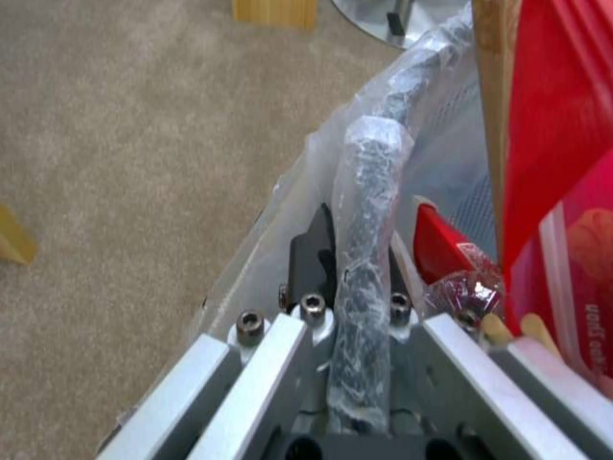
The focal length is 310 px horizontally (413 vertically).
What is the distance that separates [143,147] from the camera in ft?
2.058

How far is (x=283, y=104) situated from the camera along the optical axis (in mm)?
731

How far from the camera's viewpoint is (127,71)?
736mm

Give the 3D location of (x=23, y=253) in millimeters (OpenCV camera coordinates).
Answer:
(-430, 27, 474)

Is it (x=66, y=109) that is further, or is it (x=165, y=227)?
(x=66, y=109)

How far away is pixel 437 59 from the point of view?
0.432ft

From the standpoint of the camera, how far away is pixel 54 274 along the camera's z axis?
0.483 metres

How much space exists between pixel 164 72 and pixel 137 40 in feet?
0.447

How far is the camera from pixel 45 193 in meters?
0.551

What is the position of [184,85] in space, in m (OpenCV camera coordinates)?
(-0.283, -0.253, 0.731)

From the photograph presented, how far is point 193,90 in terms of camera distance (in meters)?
0.726

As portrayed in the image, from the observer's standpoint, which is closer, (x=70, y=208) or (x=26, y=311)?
(x=26, y=311)

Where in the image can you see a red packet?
(550, 127)

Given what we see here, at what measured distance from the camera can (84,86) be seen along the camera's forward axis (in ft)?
2.287

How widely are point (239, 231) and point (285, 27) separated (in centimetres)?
55.6

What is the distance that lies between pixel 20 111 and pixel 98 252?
35.3 centimetres

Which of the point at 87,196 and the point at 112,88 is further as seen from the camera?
the point at 112,88

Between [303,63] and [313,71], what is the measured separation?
0.034 meters
